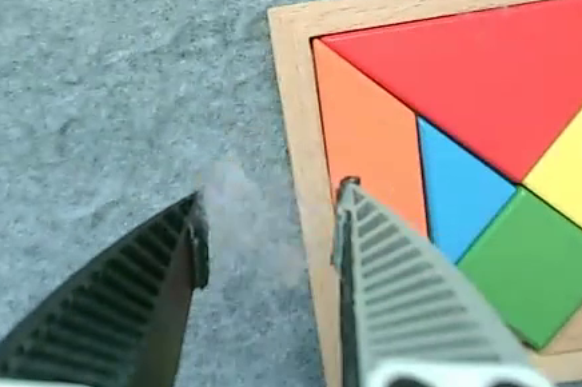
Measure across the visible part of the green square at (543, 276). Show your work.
Real size ≈ 3.5 cm
Endpoints: (486, 230), (579, 305)
Apparent size = √((579 - 486)² + (305 - 230)²) = 119 px
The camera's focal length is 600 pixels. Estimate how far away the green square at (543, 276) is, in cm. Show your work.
Distance = focal length × real size / apparent size = 600 × 3.5 / 119 = 17.6 cm
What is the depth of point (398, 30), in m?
0.162
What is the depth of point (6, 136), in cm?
17.8
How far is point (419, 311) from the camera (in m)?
0.091
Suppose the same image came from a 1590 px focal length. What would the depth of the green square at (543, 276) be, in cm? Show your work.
Distance = focal length × real size / apparent size = 1590 × 3.5 / 119 = 46.8 cm
